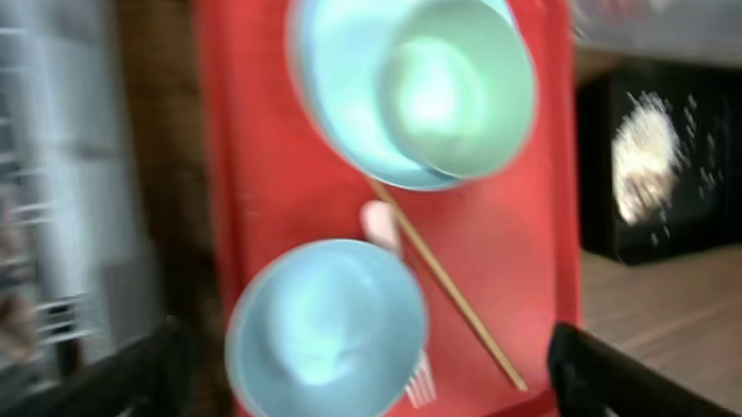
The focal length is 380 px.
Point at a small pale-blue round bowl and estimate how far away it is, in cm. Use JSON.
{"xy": [327, 330], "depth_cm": 26.7}
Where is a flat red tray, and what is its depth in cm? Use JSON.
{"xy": [249, 174], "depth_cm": 24.6}
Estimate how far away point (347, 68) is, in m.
0.265
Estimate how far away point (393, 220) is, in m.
0.281
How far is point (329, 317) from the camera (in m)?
0.268
